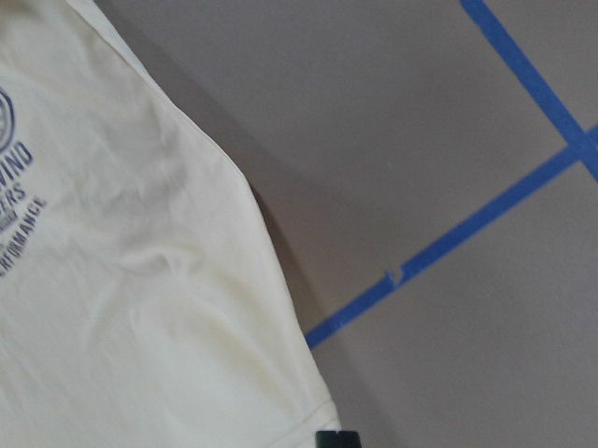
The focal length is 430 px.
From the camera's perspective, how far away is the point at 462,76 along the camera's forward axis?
9.43 inches

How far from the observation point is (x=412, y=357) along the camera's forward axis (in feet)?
0.871

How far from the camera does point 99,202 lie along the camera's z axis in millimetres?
281

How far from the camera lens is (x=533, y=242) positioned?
9.59 inches

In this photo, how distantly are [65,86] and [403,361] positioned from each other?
0.910ft

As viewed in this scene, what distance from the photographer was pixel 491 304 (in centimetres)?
25.2

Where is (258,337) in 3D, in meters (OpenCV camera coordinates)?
(-0.023, 0.064, 0.240)

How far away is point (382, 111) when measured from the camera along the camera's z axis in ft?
0.820

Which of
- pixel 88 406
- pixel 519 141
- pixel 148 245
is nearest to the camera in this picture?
pixel 519 141

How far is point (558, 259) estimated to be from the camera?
242mm

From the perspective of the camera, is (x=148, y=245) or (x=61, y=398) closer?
(x=148, y=245)

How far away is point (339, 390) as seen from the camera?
0.277 m

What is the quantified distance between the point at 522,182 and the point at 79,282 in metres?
0.288

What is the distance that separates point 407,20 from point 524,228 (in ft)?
0.440

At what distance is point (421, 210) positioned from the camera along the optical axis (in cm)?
25.3

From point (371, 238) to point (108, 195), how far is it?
0.558 feet

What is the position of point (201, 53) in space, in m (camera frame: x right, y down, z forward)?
(-0.061, -0.104, 0.266)

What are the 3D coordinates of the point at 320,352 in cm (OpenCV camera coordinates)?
(1.3, 8.3, 27.6)

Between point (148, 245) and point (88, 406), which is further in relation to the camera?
point (88, 406)

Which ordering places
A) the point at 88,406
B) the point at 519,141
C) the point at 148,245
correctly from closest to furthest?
the point at 519,141
the point at 148,245
the point at 88,406

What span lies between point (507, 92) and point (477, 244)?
85 mm

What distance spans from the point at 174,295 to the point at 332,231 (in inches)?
4.26

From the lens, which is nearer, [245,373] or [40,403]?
[245,373]
